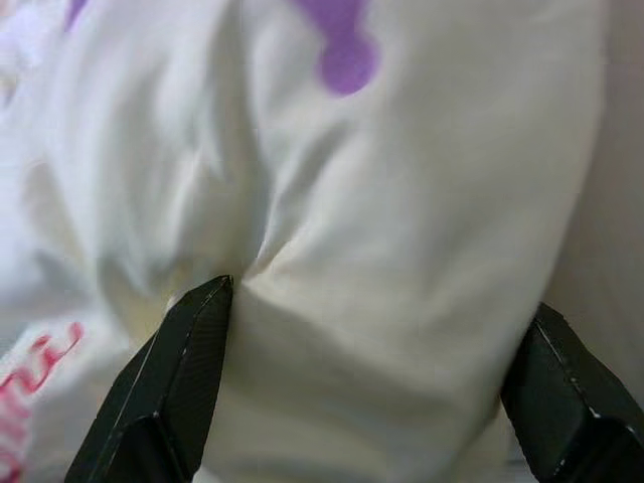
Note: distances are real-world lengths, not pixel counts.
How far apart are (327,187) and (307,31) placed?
30 mm

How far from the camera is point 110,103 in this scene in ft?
0.30

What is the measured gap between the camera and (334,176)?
81 millimetres

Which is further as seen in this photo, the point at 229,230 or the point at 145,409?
the point at 229,230

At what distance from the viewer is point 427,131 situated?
74 mm

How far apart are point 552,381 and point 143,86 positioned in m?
0.10

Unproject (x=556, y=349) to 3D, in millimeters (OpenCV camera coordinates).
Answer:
(44, 21, 75)

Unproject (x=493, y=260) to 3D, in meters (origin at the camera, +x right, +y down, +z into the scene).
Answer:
(0.033, 0.005, 0.078)

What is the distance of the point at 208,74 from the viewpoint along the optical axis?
8.4cm

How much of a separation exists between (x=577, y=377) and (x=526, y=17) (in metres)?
0.07

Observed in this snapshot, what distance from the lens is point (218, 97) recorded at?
0.09m

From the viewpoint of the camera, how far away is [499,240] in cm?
7.7

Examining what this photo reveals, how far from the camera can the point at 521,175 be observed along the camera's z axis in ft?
0.25

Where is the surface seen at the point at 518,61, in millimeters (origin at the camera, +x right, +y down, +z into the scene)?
(37, -32, 75)

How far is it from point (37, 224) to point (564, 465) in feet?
0.43

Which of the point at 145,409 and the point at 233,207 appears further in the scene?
the point at 233,207

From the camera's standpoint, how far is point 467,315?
3.14 inches

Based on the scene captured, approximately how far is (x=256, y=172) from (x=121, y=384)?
4.9 cm

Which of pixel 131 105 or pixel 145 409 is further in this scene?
pixel 131 105

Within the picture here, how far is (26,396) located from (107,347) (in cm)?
4.7

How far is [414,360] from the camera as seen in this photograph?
0.08 meters
